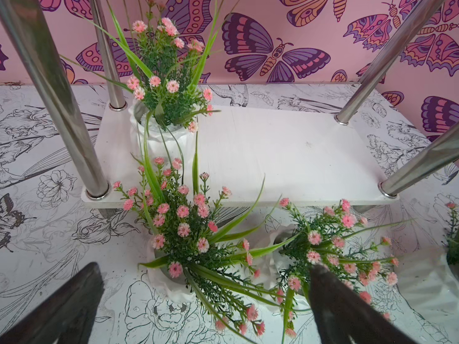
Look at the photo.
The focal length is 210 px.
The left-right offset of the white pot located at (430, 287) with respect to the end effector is 32.4 cm to the right.
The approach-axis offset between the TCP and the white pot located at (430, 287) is 12.7 cm.
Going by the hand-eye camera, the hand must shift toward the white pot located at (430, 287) down.
